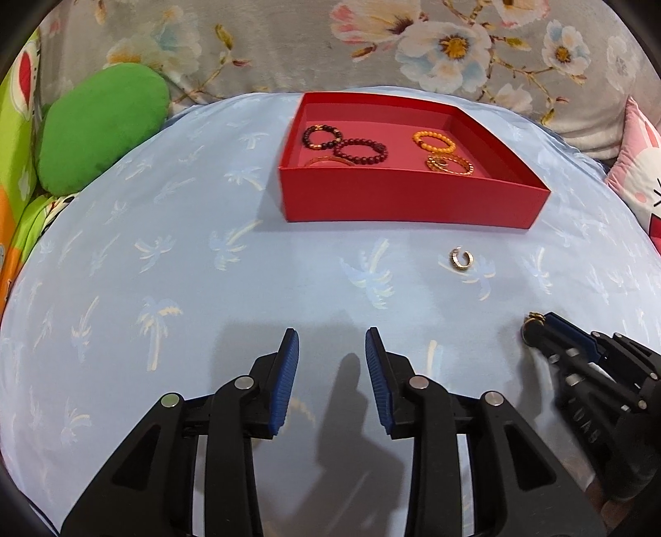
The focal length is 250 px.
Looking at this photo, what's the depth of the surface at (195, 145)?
About 0.299 m
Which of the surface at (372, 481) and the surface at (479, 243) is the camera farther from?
The surface at (479, 243)
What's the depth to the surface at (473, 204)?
About 0.177 m
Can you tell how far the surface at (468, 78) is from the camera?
About 0.394 m
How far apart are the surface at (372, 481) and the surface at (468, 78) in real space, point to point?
About 0.684 m
